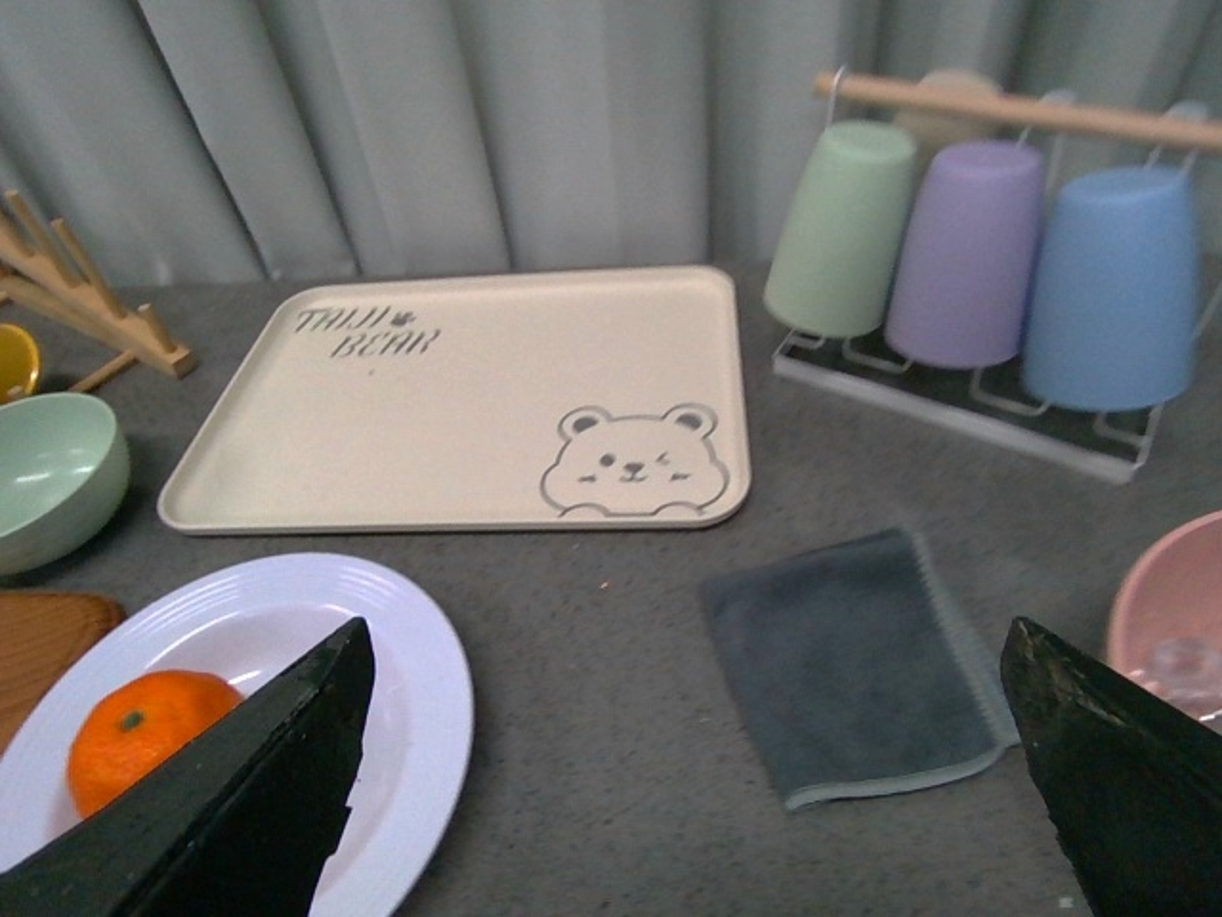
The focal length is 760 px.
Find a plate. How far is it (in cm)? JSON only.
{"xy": [252, 616], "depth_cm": 40.4}
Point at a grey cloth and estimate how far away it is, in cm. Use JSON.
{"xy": [863, 682], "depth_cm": 35.8}
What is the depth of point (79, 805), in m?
0.313
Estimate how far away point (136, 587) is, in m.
0.462
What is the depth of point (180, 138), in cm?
61.1
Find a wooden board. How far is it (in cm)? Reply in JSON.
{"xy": [48, 629], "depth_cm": 42.9}
